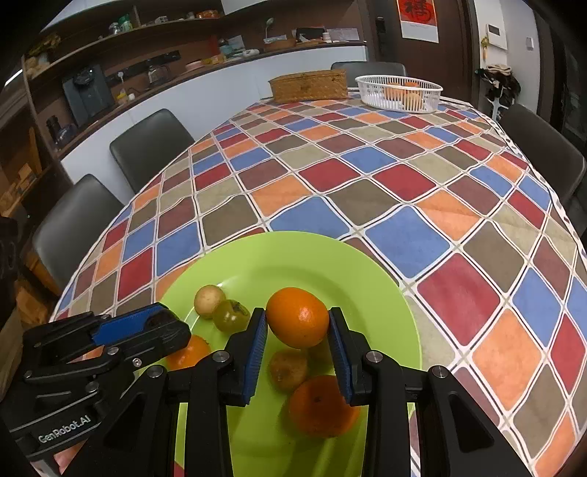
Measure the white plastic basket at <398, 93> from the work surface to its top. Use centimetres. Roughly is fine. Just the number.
8
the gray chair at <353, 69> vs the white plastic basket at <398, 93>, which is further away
gray chair
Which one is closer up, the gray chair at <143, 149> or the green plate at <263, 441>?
green plate
